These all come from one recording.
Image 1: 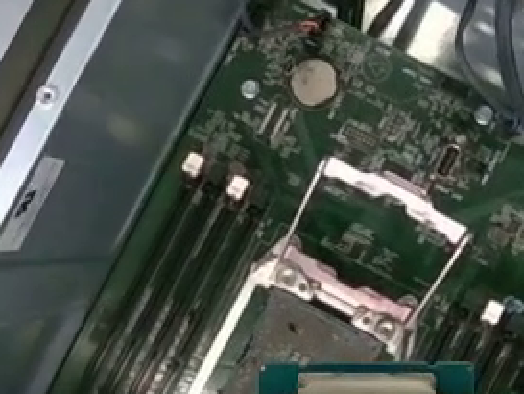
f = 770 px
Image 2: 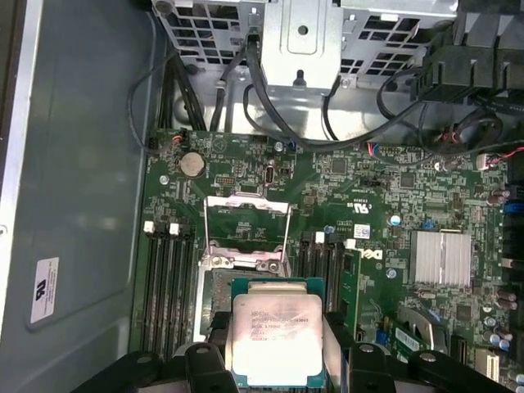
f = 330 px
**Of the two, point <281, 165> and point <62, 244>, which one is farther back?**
Point <281, 165>.

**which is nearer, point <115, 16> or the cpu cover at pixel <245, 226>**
Point <115, 16>.

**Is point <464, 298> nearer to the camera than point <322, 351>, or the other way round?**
Point <322, 351>.

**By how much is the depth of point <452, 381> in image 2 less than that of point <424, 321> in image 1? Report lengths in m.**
0.224 m.

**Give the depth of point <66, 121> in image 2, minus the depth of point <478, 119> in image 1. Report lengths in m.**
-0.158 m.

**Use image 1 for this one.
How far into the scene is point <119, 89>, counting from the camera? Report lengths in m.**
0.235 m.

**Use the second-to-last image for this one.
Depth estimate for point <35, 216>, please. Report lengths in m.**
0.230 m.

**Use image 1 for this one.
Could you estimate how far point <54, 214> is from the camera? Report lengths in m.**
0.244 m.

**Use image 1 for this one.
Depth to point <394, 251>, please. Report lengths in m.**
0.321 m.

